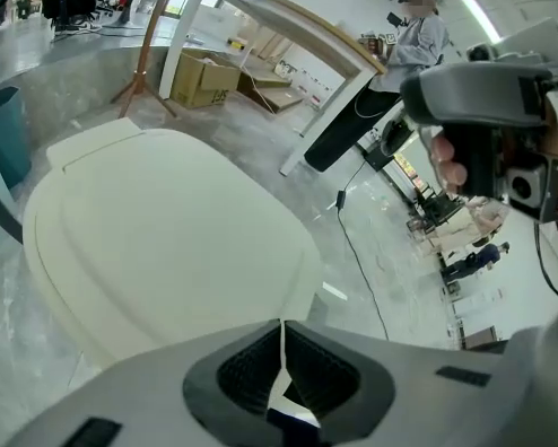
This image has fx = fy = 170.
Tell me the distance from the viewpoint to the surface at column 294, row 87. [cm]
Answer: 276.6
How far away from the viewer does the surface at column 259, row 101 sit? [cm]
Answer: 153.3
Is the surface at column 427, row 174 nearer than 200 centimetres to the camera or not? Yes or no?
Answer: no
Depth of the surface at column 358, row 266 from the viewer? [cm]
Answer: 97.7
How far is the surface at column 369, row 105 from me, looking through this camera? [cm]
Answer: 85.8
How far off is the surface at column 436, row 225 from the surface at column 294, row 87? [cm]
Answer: 385.9
